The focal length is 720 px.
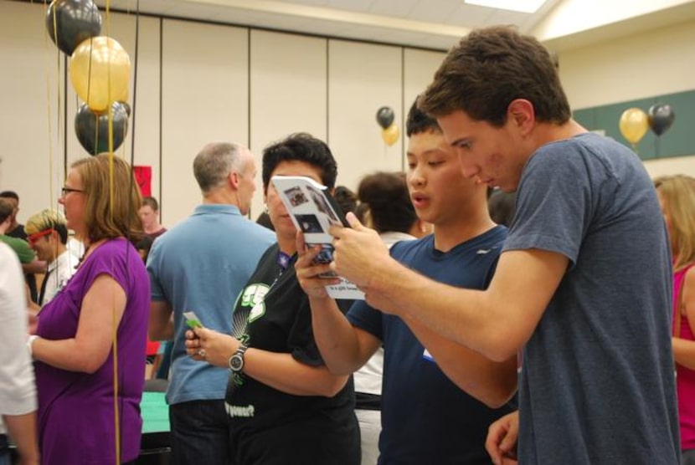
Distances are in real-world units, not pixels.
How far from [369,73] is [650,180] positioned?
10.0m

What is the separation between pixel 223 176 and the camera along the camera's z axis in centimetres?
281

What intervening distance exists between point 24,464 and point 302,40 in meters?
9.21

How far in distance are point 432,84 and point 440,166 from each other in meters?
0.32

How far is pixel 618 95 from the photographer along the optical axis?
10727mm

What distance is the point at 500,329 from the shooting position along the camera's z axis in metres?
1.08

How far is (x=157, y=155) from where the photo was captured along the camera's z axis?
942 cm

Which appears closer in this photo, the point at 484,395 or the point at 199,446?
the point at 484,395

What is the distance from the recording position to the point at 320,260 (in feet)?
4.78

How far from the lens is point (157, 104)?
30.9ft

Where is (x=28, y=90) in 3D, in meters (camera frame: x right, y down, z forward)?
(-3.82, -1.70, 8.64)

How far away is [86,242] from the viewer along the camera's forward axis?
2.23 m

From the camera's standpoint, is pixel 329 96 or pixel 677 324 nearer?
pixel 677 324

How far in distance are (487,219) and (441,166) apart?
156 millimetres

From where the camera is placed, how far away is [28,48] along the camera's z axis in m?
8.64

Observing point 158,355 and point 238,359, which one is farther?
point 158,355

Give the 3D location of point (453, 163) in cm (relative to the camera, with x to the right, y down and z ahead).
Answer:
(23, -15, 154)

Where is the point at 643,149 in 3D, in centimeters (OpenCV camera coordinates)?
(425, -120, 1038)

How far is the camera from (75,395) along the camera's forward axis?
2.06m

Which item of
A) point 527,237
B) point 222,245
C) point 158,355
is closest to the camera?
point 527,237

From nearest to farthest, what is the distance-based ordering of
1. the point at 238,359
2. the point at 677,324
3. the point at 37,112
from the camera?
the point at 238,359, the point at 677,324, the point at 37,112

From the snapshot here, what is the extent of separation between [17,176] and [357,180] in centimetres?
452

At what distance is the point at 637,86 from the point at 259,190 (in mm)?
5640
